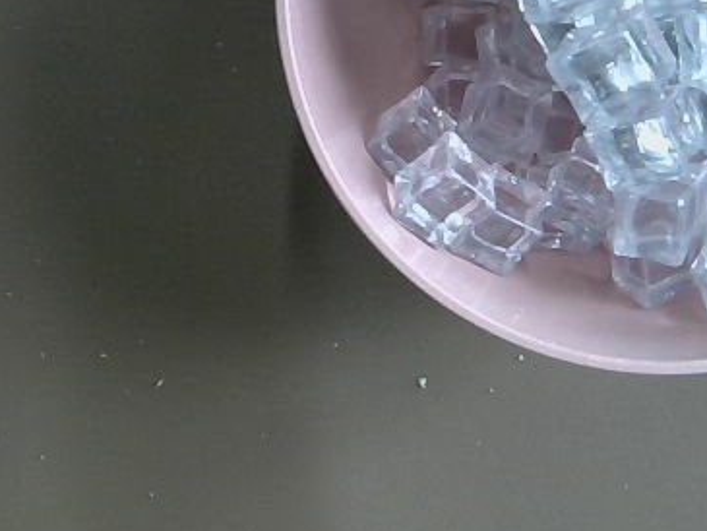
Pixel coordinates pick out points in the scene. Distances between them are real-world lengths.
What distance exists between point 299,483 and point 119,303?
0.096m

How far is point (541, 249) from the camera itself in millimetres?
279

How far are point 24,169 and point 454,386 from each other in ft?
0.588

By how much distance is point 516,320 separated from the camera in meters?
0.244

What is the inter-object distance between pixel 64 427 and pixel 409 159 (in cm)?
17.4

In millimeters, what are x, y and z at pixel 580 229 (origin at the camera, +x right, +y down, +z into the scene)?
(68, -11, 272)

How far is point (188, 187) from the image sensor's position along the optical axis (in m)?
0.329

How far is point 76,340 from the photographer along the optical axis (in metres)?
0.339

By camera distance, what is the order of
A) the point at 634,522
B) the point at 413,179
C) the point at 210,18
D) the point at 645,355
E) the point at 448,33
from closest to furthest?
1. the point at 645,355
2. the point at 413,179
3. the point at 448,33
4. the point at 210,18
5. the point at 634,522

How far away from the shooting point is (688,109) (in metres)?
0.238

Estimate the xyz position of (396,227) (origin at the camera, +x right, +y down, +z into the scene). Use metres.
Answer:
(0.012, -0.011, 0.253)

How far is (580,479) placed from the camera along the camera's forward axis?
34.0 centimetres

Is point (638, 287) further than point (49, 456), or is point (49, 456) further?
point (49, 456)

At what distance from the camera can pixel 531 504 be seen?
0.342 meters

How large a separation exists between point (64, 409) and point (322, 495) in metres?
0.103

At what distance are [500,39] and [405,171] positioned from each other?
0.051 meters

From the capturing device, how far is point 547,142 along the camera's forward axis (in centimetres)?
26.7

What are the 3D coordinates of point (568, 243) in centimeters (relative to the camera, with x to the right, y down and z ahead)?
(6.6, -0.7, 27.6)

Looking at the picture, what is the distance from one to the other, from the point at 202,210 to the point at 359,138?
88 mm

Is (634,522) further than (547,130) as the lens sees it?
Yes

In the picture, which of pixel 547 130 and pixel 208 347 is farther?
pixel 208 347

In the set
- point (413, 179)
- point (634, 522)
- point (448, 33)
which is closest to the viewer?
point (413, 179)

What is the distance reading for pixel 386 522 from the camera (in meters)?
0.345
